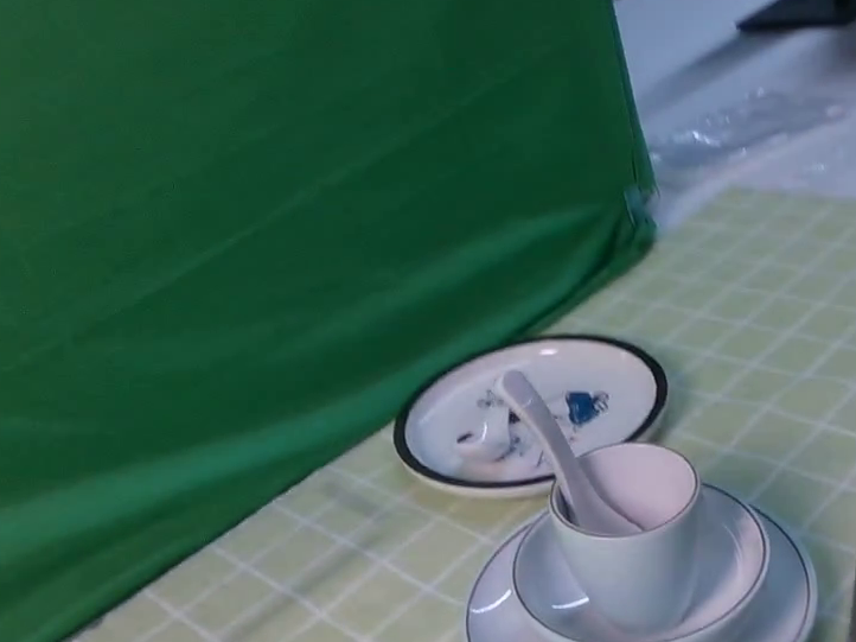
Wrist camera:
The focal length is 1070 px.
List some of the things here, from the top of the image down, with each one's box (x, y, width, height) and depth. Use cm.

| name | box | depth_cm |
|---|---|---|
| clear plastic bag | [649, 89, 196, 104] | 121.0 |
| white plate with black rim | [394, 335, 275, 162] | 75.7 |
| white spoon | [455, 407, 57, 56] | 71.4 |
| white cup | [550, 443, 153, 192] | 49.9 |

